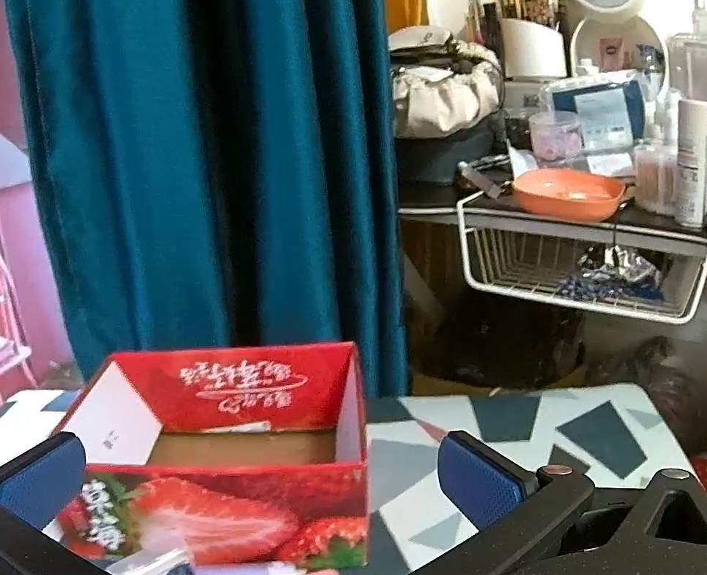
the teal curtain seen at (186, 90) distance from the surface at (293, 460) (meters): 0.45
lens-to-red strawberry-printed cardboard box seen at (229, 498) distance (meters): 0.43
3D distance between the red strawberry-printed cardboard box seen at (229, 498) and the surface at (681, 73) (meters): 1.02
